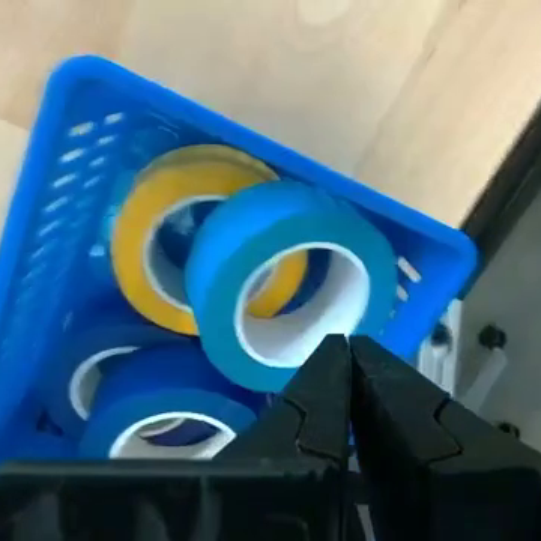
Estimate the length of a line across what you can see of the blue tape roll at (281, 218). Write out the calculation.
Actual span ≈ 5.5 cm
Edges: (199, 325), (373, 227)
Span in pixels = √((373 - 199)² + (325 - 227)²) = 200 px
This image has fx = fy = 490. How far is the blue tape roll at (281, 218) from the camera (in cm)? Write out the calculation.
Depth = focal length × actual span / span in pixels = 490 × 5.5 / 200 = 13.5 cm
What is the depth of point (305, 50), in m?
0.16
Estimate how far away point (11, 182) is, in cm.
16.6
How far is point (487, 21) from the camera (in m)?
0.16
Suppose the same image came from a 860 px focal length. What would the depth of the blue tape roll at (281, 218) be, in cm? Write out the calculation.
Depth = focal length × actual span / span in pixels = 860 × 5.5 / 200 = 23.6 cm
